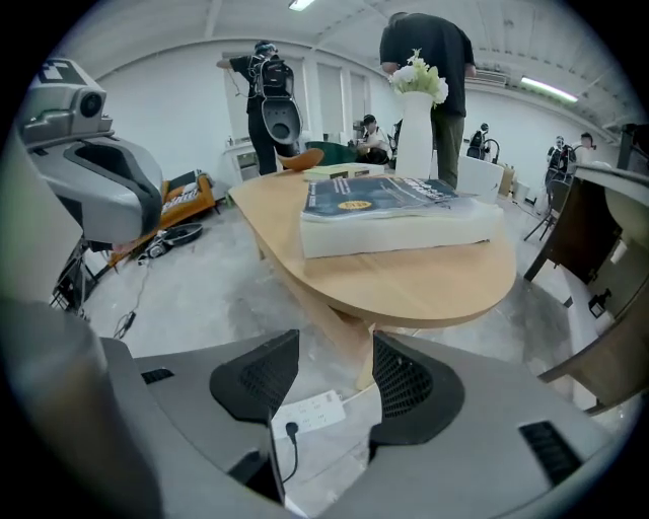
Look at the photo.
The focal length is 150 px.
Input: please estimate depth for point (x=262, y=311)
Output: 60.4cm
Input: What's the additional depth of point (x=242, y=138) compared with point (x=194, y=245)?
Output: 77.3cm
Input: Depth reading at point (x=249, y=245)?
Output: 100.5cm
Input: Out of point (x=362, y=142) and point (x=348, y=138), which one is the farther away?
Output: Point (x=348, y=138)
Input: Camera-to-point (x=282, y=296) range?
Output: 66.5cm
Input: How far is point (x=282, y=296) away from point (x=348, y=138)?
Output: 402.0cm
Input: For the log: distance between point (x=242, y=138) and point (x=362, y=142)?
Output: 193.1cm
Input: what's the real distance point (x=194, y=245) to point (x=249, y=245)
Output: 62.8cm
